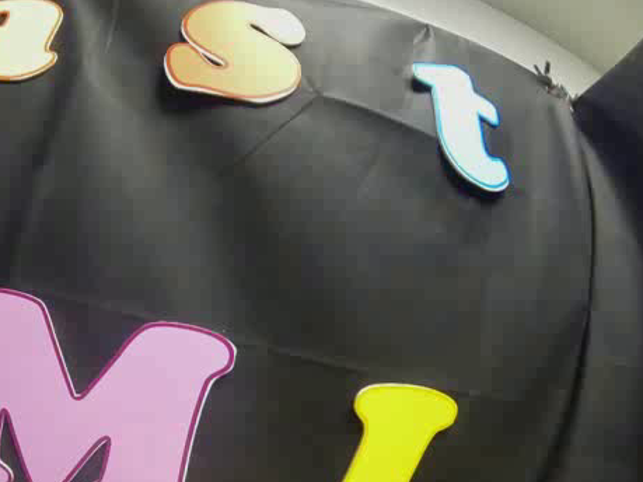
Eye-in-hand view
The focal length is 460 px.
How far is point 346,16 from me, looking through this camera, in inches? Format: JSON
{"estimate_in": 28.6}

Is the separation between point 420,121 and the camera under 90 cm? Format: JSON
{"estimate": true}

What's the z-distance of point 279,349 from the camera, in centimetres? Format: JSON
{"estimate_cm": 49.8}

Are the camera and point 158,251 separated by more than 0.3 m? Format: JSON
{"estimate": true}

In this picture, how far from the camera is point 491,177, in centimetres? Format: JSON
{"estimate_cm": 68.8}

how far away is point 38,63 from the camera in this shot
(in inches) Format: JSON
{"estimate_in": 20.1}

